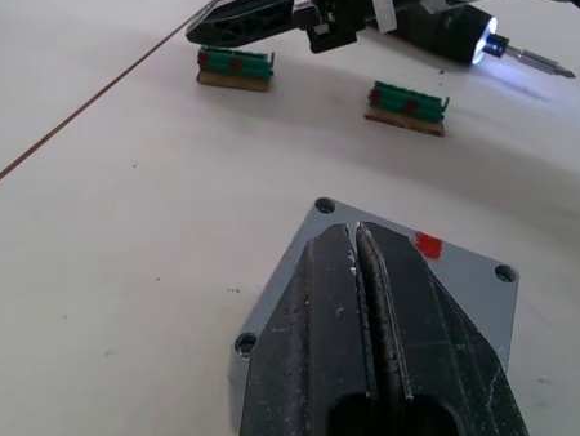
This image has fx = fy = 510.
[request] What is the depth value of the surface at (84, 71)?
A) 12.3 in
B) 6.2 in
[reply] A
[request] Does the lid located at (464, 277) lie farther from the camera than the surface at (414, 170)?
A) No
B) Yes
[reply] A
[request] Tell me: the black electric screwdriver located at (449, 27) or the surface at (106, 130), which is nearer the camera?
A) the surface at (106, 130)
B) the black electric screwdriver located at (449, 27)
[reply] A
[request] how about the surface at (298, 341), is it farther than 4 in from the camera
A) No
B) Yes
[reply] A
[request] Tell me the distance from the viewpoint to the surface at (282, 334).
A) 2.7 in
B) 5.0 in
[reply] A
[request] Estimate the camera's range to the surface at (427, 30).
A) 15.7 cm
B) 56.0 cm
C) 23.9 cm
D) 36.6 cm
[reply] D
